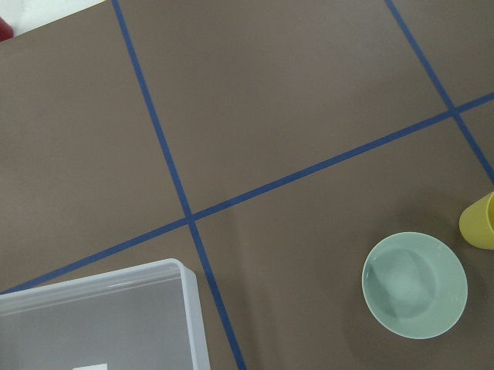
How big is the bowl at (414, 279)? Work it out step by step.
Physical size ≈ 12.2 cm
Opposite edges: (414, 232), (414, 338)
Apparent size = 338 - 232 = 106 px
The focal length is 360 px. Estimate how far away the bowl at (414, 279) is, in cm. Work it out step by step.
Distance from the camera = focal length * physical size / apparent size = 360 * 12.2 / 106 = 41.4 cm
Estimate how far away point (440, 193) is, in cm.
47.6
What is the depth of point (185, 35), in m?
0.565
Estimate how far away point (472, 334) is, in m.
0.435
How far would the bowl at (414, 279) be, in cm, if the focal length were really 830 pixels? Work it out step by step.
Distance from the camera = focal length * physical size / apparent size = 830 * 12.2 / 106 = 95.5 cm
